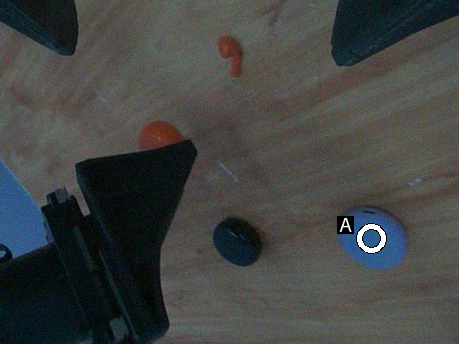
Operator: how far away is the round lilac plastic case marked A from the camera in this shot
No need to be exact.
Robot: ~0.32 m
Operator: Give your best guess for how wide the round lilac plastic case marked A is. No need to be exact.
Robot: ~0.05 m
